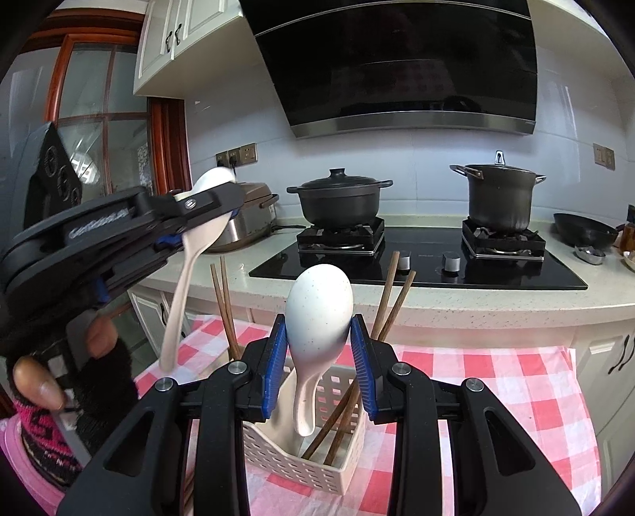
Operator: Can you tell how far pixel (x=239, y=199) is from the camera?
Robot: 143 millimetres.
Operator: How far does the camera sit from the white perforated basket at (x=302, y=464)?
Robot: 154 millimetres.
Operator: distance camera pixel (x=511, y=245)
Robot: 461 millimetres.
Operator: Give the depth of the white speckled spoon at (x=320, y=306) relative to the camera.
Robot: 111 millimetres.
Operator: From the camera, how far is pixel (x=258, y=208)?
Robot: 851 millimetres.
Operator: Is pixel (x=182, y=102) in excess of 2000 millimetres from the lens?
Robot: No.
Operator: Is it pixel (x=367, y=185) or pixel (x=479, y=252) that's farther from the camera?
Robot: Pixel (x=367, y=185).
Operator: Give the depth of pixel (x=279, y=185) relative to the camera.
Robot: 1045 millimetres.
